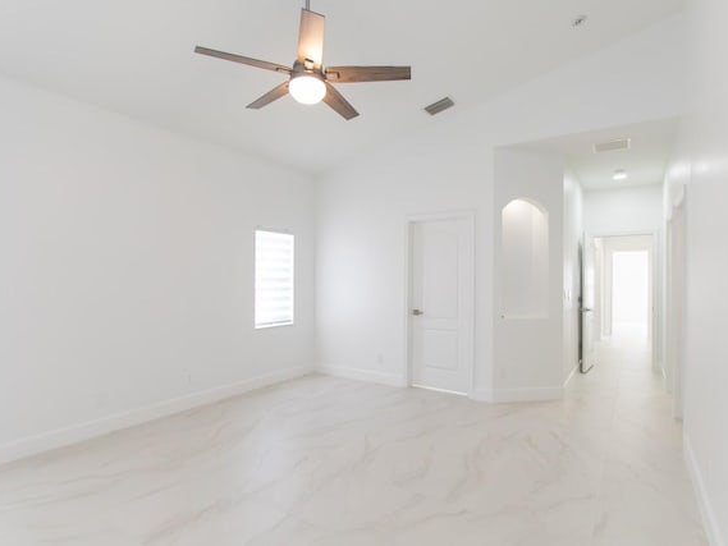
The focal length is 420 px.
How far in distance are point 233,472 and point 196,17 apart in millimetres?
3220

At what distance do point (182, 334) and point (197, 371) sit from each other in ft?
1.54

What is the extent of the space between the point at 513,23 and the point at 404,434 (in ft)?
11.9

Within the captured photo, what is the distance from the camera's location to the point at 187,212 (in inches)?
177

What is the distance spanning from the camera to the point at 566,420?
13.4 ft

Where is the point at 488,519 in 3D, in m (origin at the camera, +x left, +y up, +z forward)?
(-0.73, -1.45, 2.44)

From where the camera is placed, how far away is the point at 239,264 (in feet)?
16.8

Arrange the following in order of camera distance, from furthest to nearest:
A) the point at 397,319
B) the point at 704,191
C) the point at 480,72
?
the point at 397,319
the point at 480,72
the point at 704,191

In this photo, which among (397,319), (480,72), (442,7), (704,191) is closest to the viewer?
(704,191)

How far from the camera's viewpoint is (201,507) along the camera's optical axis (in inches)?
103

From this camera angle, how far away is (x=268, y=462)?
3.23 m

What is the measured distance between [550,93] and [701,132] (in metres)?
1.84

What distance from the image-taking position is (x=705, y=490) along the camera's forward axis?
2.44 meters

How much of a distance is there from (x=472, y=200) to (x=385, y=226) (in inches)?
48.0

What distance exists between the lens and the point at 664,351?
5.34 meters

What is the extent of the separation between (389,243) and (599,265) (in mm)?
6203

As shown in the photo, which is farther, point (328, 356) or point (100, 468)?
point (328, 356)

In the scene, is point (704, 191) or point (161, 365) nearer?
point (704, 191)

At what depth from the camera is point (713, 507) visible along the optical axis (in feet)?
7.32

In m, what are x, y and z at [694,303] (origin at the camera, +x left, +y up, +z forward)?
(-2.40, -0.22, 2.98)

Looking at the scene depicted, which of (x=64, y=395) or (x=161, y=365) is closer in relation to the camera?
(x=64, y=395)

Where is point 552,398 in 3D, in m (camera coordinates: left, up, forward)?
(-2.16, -1.44, 4.74)

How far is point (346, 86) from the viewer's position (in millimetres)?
3981
